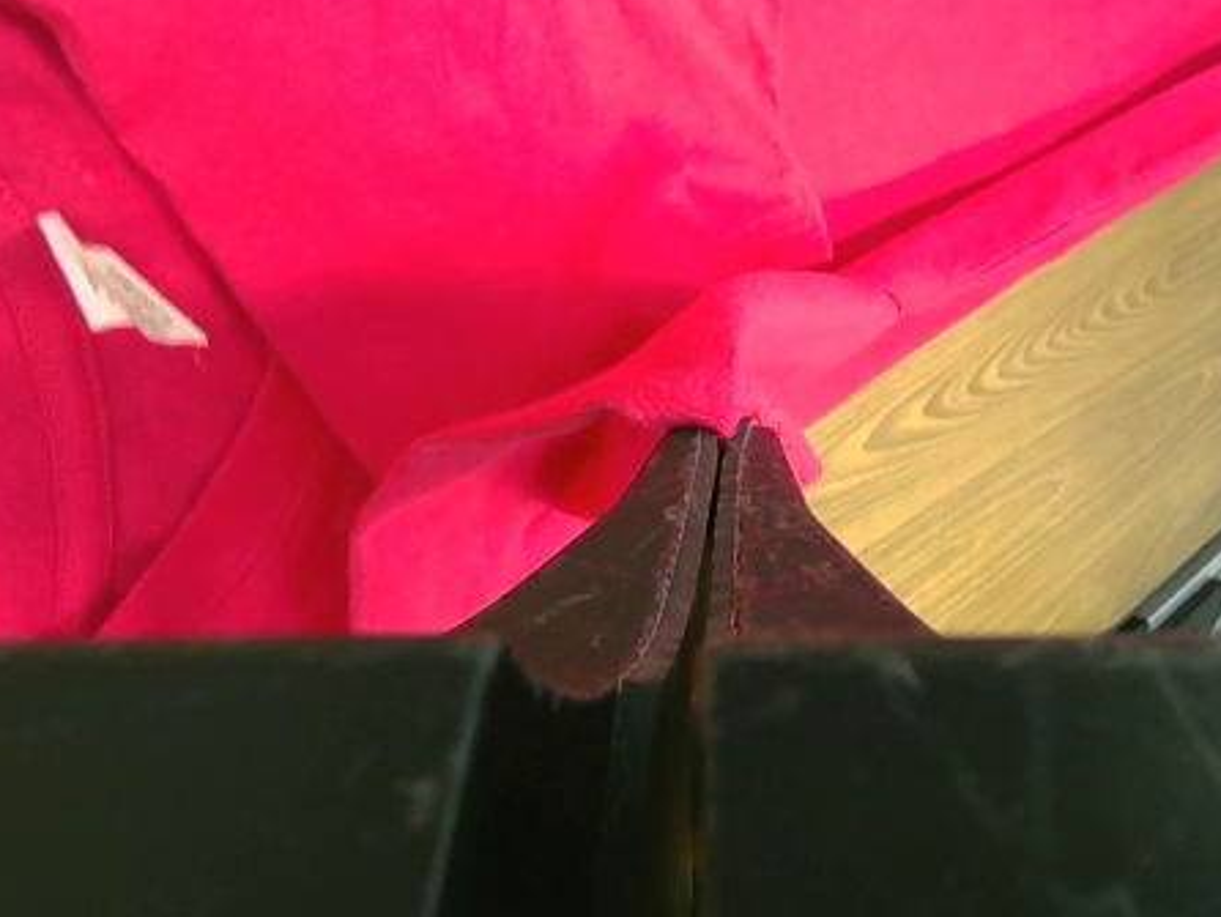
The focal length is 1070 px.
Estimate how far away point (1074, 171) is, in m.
0.438
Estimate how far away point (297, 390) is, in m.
0.250
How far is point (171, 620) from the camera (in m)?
0.235
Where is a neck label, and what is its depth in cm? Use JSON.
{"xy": [119, 280], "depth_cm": 21.7}
